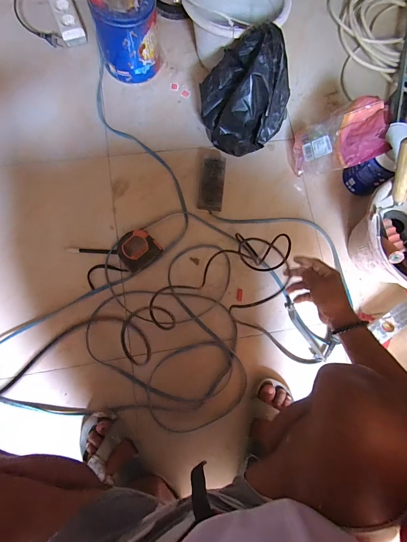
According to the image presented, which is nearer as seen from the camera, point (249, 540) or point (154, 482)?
point (249, 540)

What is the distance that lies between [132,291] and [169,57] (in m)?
0.64

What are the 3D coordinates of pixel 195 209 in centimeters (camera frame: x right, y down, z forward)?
(-1.9, -15.0, 66.2)

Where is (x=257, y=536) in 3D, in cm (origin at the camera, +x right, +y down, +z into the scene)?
(5.3, 26.0, 26.7)

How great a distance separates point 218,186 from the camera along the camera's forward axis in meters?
0.66

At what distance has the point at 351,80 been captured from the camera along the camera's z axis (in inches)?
30.07

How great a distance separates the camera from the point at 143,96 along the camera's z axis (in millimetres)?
719

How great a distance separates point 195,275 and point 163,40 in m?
0.65

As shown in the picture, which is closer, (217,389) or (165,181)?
(217,389)

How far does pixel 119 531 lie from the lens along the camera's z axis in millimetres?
353

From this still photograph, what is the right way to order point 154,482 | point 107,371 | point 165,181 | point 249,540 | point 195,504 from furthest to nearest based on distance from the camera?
1. point 165,181
2. point 107,371
3. point 154,482
4. point 195,504
5. point 249,540

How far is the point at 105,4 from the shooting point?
0.57 meters

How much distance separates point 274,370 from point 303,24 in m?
0.96

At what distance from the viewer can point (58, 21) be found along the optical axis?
2.260 ft

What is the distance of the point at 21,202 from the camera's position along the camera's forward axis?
0.63 meters

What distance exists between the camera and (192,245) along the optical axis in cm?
65.8

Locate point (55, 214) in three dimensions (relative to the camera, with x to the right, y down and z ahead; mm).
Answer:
(-341, -131, 630)

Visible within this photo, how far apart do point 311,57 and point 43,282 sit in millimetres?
943

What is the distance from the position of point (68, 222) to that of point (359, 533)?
0.69m

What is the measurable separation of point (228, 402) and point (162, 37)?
0.95 meters

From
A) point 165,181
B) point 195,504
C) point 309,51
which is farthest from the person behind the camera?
point 309,51

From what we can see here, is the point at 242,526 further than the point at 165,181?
No

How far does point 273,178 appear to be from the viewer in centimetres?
70.7
